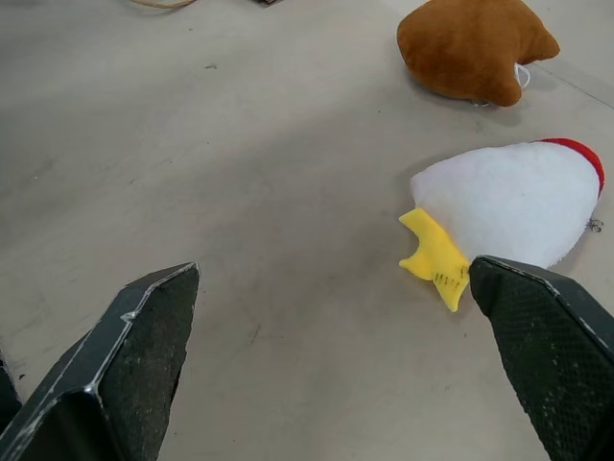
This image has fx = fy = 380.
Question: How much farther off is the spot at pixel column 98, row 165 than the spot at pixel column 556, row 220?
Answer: about 4.3 centimeters

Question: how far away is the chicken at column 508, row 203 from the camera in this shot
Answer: about 17.4 centimeters

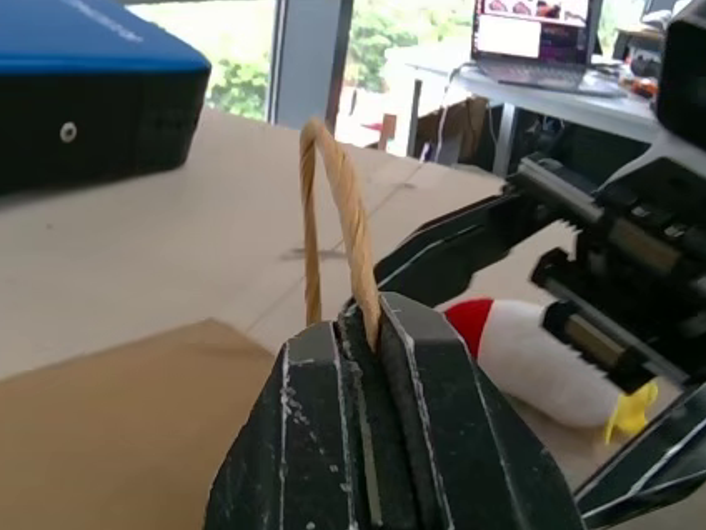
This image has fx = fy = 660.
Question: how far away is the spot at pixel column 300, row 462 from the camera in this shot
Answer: about 6.0 centimeters

